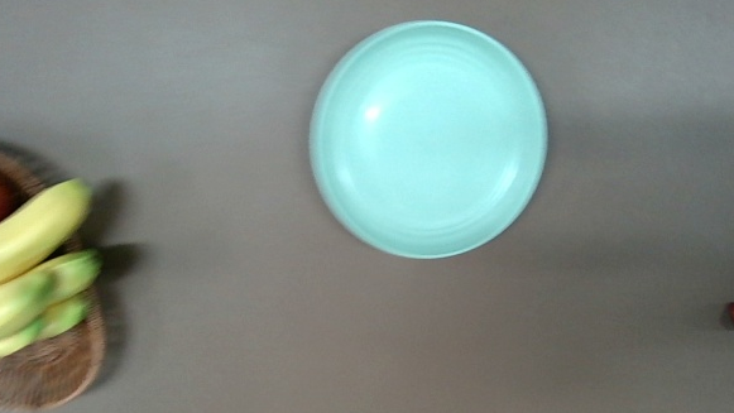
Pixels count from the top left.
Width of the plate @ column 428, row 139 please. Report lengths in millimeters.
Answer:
207 mm.
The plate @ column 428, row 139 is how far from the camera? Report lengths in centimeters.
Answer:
44 cm.
